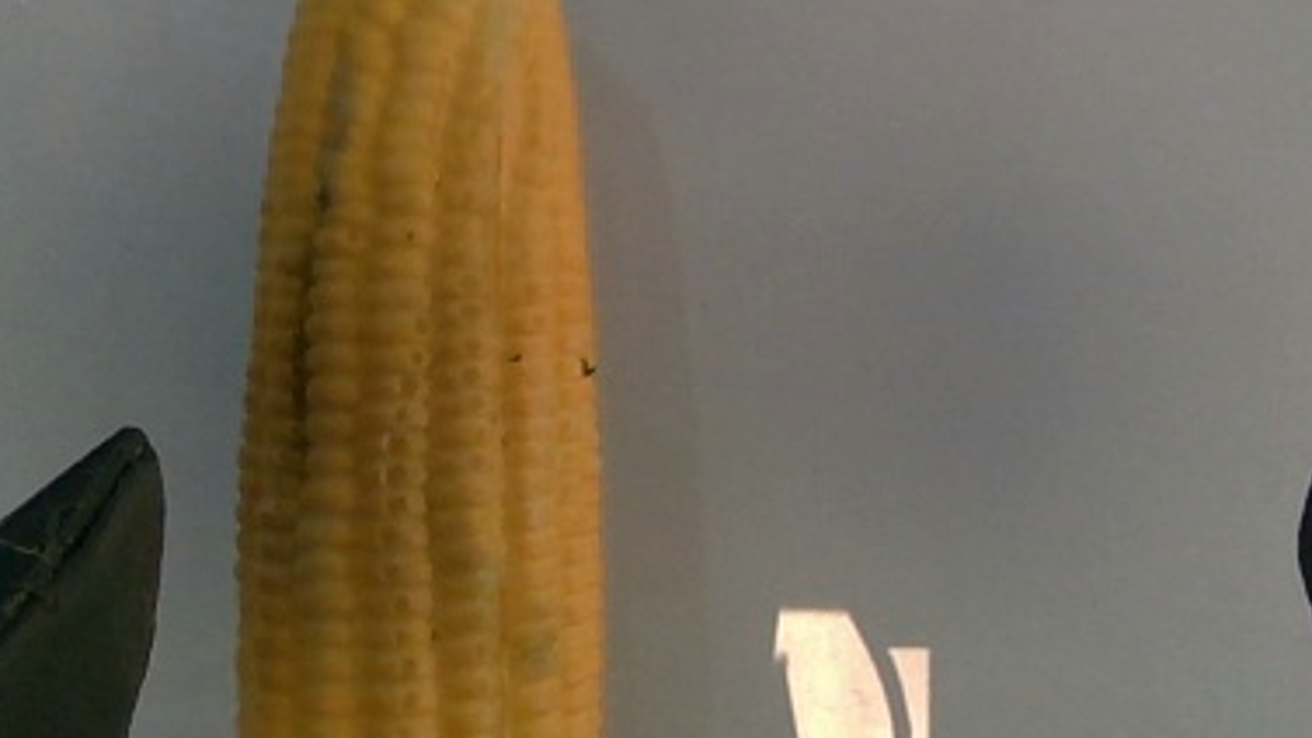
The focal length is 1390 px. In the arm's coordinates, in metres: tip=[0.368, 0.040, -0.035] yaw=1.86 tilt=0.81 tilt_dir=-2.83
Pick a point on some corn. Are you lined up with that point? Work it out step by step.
Corn: at (415, 513)
Going straight down, the gripper lands at: (674, 544)
Gap right in the picture ≈ -0.034 m
Gap up in the picture ≈ 0.002 m
Picture right, in the arm's axes = (cos(yaw), sin(yaw)) = (cos(1.86), sin(1.86)) = (-0.285, 0.958)
Picture up, in the arm's axes = (-sin(yaw), cos(yaw)) = (-0.958, -0.285)
Move = gap right × picture right + gap up × picture up = -0.034 × (-0.285, 0.958) + 0.002 × (-0.958, -0.285) = (0.008, -0.033) m
Target = tip + move = (0.368, 0.040) + (0.008, -0.033) = (0.376, 0.007) m
Distance to move = √(0.008² + (-0.033)²) = 0.034 m
Lined up (within 0.02 m)? 0.034 ≥ 0.02, so no
